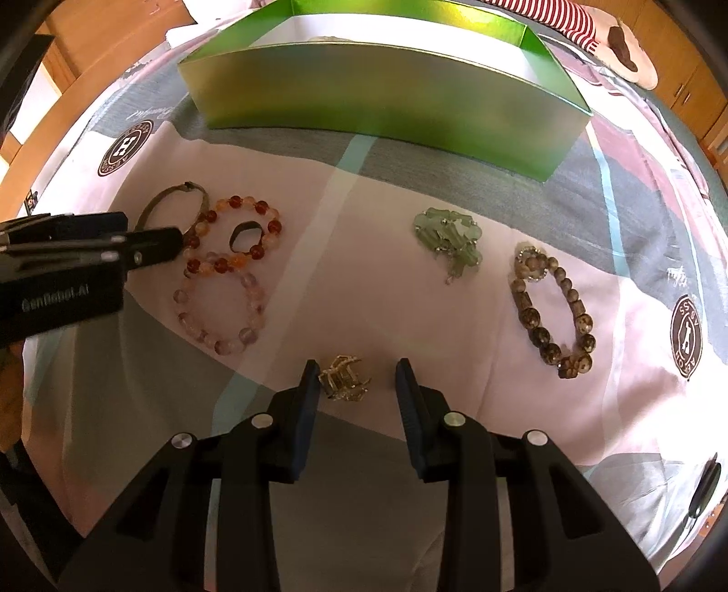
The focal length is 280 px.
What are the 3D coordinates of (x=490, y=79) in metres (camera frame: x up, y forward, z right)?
(0.115, 0.103, 0.069)

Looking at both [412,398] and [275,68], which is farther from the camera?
[275,68]

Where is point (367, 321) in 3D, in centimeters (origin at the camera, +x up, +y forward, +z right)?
(-1.2, 13.4, 0.4)

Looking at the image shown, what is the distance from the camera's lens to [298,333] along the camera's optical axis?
13.3cm

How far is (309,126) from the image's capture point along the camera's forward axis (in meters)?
0.172

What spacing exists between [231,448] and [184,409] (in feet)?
0.277

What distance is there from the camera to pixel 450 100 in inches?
4.99

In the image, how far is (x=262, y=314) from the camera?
13.6 centimetres

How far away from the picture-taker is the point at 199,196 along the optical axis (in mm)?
160

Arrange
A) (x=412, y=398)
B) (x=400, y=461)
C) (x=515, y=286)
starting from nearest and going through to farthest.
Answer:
(x=412, y=398) → (x=400, y=461) → (x=515, y=286)

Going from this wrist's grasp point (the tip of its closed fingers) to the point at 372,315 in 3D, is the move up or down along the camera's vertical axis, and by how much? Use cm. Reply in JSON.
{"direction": "up", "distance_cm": 2.7}

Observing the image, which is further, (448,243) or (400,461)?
(448,243)

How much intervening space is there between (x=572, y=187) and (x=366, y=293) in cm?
18.5

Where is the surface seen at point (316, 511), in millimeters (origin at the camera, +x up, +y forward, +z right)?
(-104, 105, -21)

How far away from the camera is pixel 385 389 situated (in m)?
0.124

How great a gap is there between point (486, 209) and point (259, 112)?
0.562ft

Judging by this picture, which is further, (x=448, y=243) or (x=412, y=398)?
(x=448, y=243)

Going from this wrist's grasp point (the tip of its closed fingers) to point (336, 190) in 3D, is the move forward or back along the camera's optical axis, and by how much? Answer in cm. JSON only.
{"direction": "forward", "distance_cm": 2.9}

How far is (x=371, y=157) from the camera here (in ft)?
0.543

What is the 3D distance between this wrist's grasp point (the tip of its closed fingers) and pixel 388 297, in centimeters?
3.9

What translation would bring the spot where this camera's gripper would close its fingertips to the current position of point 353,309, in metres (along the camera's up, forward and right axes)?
(0.030, 0.007, -0.004)

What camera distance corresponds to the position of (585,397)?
117 mm

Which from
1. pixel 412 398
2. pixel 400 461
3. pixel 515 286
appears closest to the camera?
pixel 412 398

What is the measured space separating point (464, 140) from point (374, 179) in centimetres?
6.6

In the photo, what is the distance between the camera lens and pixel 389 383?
125 millimetres

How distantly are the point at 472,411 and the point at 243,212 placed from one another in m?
0.168

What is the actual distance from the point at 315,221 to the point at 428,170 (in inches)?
3.11
